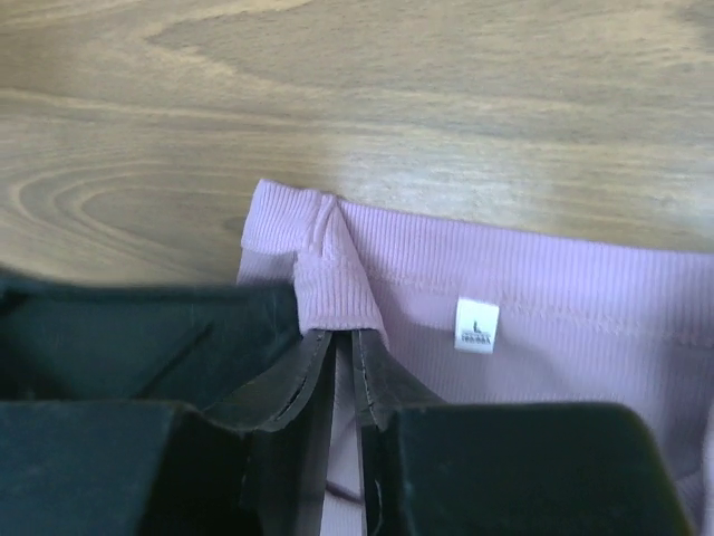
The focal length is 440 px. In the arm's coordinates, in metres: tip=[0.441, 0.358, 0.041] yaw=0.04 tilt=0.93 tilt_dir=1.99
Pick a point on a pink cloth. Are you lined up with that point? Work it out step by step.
Pink cloth: pixel (604, 323)
Spot straight below the gripper: (351, 325)
Offset right in the image ≈ 0.077 m
Offset up in the image ≈ 0.005 m
Image right, in the arm's axes = (cos(yaw), sin(yaw)) = (cos(0.04), sin(0.04)) = (0.999, 0.040)
Image up, in the arm's axes = (-sin(yaw), cos(yaw)) = (-0.040, 0.999)
Move = offset right × image right + offset up × image up = 0.077 × (0.999, 0.040) + 0.005 × (-0.040, 0.999) = (0.077, 0.008) m
Goal = tip + move = (0.441, 0.358) + (0.077, 0.008) = (0.518, 0.366) m
Distance to move = √(0.077² + 0.008²) = 0.077 m
Lined up (within 0.02 m)? 0.077 ≥ 0.02, so no
